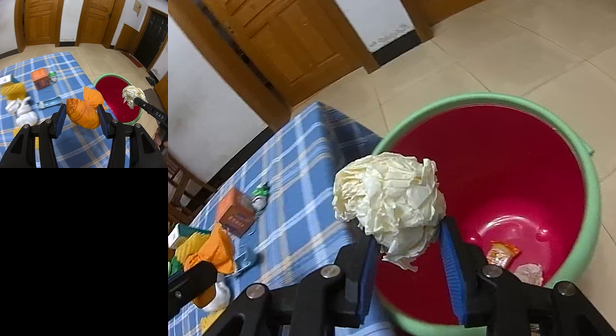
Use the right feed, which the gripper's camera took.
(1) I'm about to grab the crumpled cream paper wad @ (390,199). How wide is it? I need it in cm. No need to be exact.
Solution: 5 centimetres
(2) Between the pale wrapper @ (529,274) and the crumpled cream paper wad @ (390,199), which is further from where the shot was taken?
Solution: The pale wrapper
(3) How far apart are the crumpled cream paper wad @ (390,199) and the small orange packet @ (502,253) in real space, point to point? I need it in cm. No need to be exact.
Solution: 33 centimetres
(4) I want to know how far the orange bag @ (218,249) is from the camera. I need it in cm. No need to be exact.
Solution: 14 centimetres
